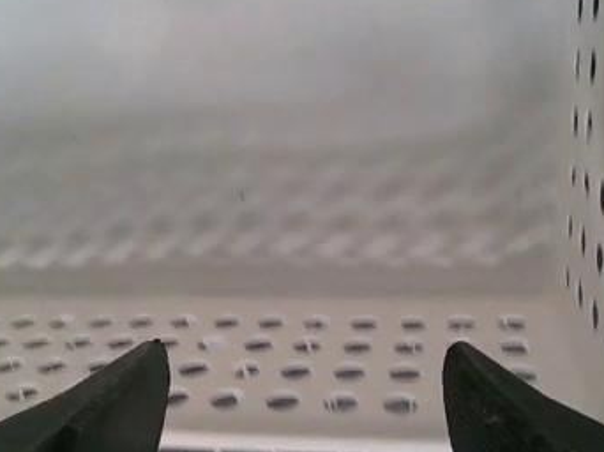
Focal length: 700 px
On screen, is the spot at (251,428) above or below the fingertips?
Below.
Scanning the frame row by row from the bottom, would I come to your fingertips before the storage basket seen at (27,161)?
Yes.
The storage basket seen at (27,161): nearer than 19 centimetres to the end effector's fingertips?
Yes.
